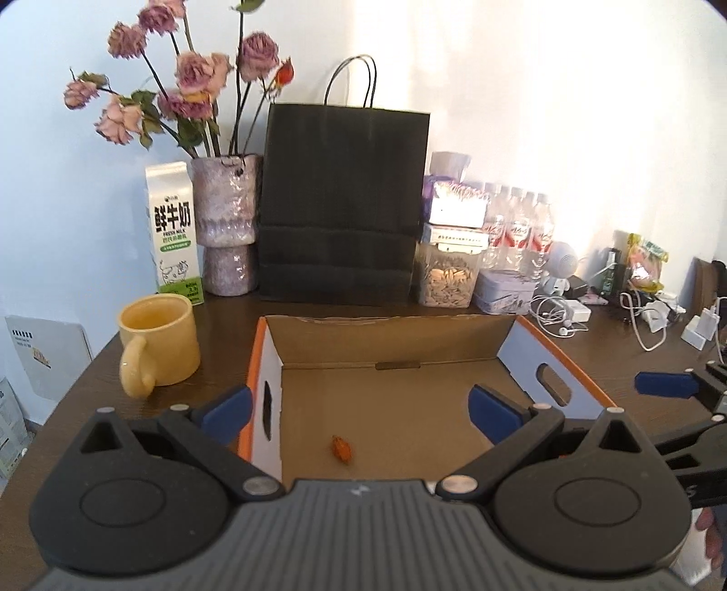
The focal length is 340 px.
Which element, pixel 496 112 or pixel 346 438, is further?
pixel 496 112

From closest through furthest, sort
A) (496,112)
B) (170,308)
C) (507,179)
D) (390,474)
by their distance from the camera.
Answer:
1. (390,474)
2. (170,308)
3. (496,112)
4. (507,179)

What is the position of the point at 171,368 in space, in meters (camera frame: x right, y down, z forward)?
(-0.214, 0.073, 0.336)

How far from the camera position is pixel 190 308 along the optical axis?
358 mm

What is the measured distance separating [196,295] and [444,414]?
0.426 m

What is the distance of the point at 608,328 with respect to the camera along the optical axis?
22.49 inches

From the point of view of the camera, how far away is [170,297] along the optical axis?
1.243 ft

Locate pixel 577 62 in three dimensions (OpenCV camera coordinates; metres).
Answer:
(0.489, -0.547, 0.502)

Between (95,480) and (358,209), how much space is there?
1.675 ft

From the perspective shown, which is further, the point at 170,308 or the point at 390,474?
the point at 170,308

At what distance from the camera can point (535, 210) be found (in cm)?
62.8

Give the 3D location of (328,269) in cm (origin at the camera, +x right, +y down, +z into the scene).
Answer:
(-5.4, -5.6, 55.8)

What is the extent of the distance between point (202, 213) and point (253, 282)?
0.156 metres

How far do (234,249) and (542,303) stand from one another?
59.3cm

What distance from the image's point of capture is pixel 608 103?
0.543 m

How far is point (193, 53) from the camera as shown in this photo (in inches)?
12.31

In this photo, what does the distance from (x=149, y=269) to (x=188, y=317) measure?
41.0 cm

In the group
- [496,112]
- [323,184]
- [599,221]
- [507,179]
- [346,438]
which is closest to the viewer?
[346,438]

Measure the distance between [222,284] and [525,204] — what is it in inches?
24.09

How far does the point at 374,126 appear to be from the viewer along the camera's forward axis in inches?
18.54

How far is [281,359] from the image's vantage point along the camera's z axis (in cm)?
39.2

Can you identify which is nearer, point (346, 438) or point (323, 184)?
point (346, 438)

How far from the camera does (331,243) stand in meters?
0.540
